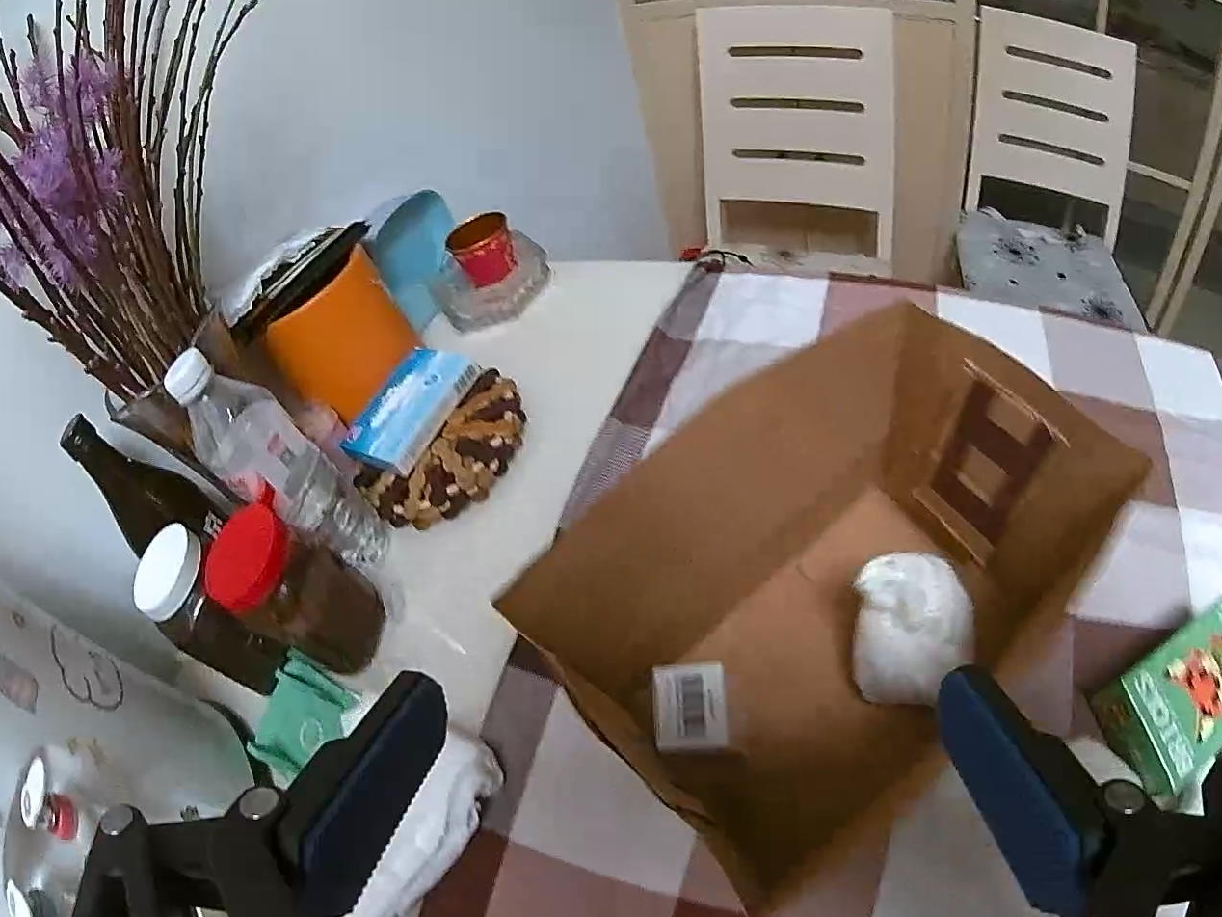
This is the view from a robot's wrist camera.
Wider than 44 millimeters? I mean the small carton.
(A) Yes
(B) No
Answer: (B)
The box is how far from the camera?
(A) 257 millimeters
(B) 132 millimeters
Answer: (A)
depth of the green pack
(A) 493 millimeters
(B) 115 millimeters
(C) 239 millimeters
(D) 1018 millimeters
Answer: (C)
